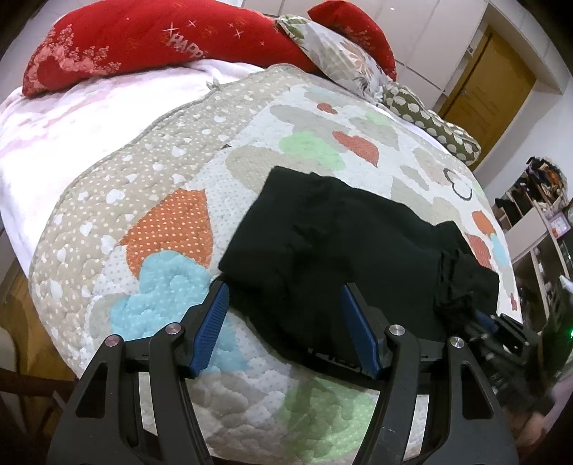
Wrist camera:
Need the closer of the surface at 435,301 and the surface at 446,232 to the camera. Answer in JSON. -> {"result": "surface at 435,301"}
Estimate the real-world distance between the surface at 374,190 and the surface at 198,402. Measure in centimetres. Answer in JSON. -> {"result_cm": 29.2}
Say which is nearer to the lens: the surface at 374,190 or the surface at 365,270. Answer in JSON. -> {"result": "surface at 365,270"}
